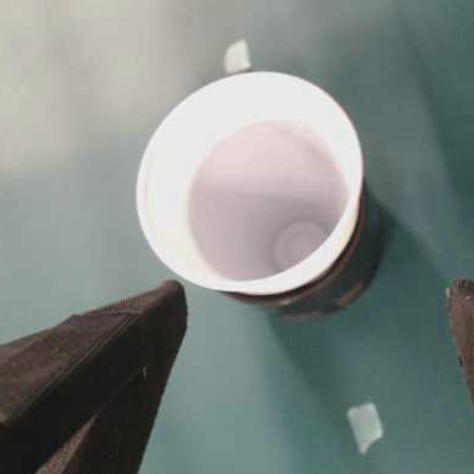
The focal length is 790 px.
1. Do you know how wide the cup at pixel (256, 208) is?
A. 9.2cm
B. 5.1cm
A
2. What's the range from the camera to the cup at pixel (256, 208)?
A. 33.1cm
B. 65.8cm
A
